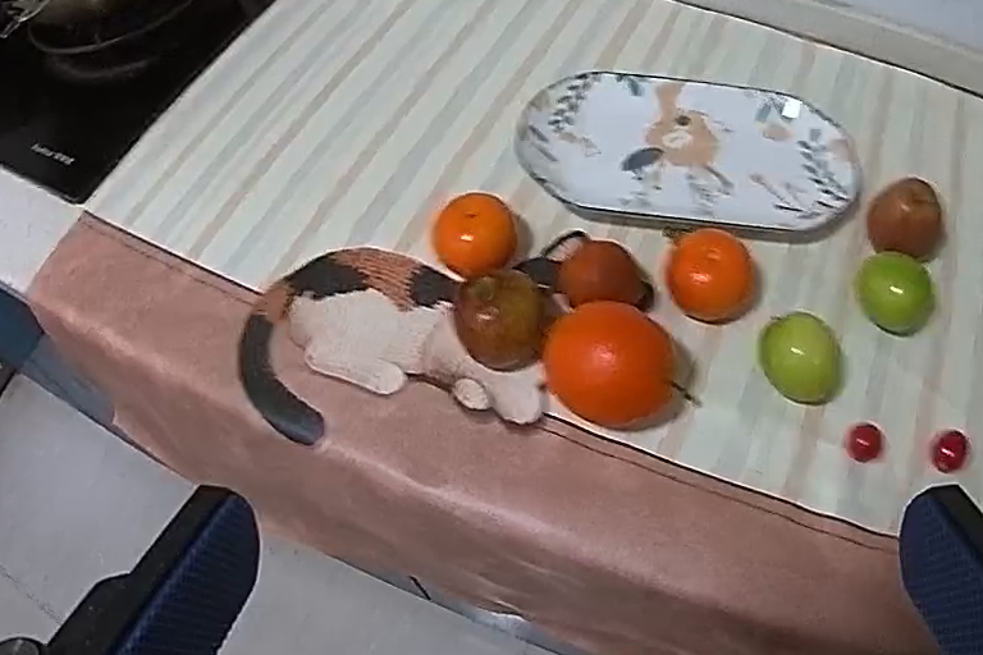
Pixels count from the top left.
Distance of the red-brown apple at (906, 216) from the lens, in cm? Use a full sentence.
Along the camera's viewing axis, the red-brown apple at (906, 216) is 55.2 cm out.
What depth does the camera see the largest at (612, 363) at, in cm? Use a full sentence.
From where the picture was taken, the largest at (612, 363) is about 46.7 cm away.
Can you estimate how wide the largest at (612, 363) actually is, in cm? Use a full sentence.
The estimated width of the largest at (612, 363) is 8.1 cm.
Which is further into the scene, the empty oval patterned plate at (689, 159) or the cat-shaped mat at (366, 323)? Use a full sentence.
From the camera's viewpoint, the farther of the empty oval patterned plate at (689, 159) and the cat-shaped mat at (366, 323) is the empty oval patterned plate.
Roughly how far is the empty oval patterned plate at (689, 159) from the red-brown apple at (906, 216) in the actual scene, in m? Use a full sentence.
In the real scene, the empty oval patterned plate at (689, 159) and the red-brown apple at (906, 216) are separated by 0.186 m, point to point.
